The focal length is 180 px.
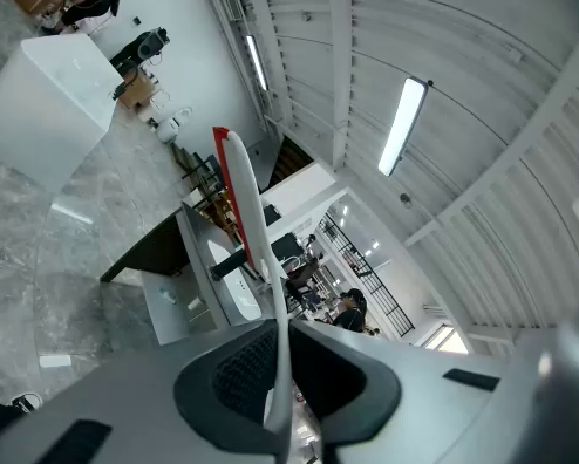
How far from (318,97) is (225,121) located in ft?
9.728

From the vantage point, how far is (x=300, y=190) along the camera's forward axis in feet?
13.351

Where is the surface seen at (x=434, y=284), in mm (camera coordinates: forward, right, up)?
(2328, 2294, -816)

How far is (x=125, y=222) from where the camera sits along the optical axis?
1215 mm

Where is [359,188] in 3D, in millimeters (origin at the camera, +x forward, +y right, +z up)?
(3131, 1292, 812)

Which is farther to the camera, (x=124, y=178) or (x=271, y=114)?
(x=271, y=114)

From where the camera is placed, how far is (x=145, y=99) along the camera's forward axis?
2666 millimetres

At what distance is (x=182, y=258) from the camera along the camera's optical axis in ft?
3.503

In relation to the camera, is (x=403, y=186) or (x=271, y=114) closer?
(x=403, y=186)

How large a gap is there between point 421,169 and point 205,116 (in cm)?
491.7

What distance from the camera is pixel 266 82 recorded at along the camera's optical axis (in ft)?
9.926

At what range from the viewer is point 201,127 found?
13.401 feet

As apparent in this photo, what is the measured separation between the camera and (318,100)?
2.667 metres

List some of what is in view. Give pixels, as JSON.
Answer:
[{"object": "blade", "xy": [234, 193]}, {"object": "thin white handle", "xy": [283, 360]}]

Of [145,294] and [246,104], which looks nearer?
[145,294]

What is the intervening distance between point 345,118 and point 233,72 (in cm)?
327.9

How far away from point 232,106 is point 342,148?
3.342 meters

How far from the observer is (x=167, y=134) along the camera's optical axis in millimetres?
3373
